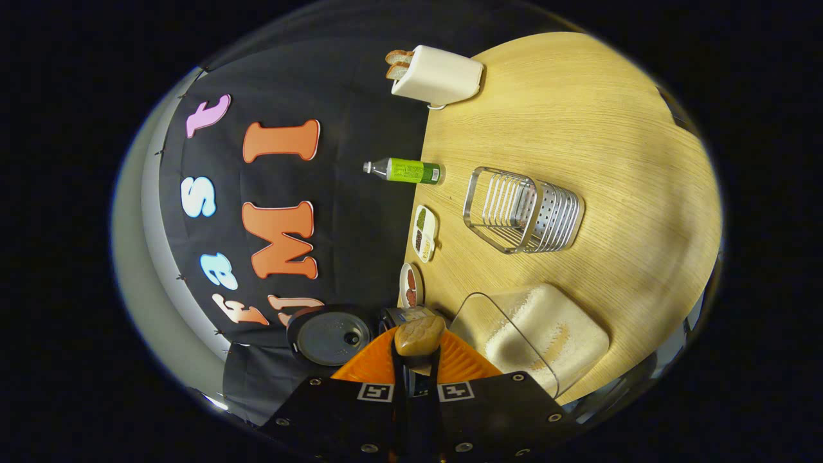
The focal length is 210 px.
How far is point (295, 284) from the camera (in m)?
0.763
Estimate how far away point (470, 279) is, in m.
0.381
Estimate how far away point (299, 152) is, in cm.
56.1
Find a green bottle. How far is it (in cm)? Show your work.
Pixel: (405, 172)
Edge pixels: (363, 166), (441, 175)
Size in the image = sqrt((441 - 363)**2 + (175 - 166)**2) = 79 px
Physical size ~ 18.7 cm
Distance = focal length * physical size / size in the image = 210 * 18.7 / 79 = 49.7 cm
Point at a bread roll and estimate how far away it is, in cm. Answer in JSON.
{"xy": [418, 335], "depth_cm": 10.6}
